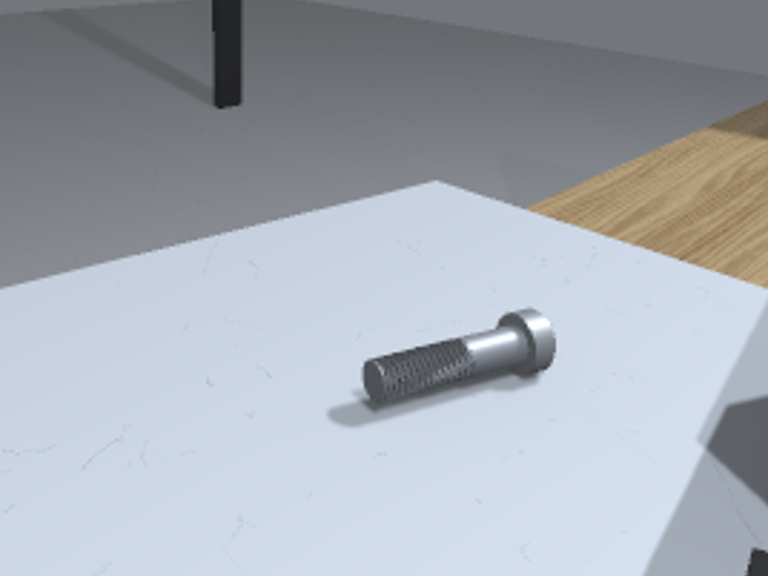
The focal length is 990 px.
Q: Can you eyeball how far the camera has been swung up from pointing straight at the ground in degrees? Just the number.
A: 67
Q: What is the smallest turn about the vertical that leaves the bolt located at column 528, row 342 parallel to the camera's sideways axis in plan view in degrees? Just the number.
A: 32
